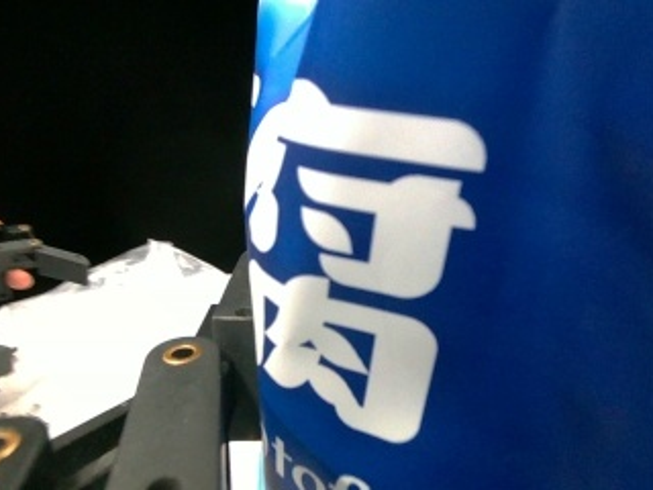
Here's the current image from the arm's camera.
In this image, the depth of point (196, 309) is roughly 39.2 centimeters.
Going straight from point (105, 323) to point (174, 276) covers 7.0 centimeters.
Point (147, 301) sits 38.1 centimeters from the camera.
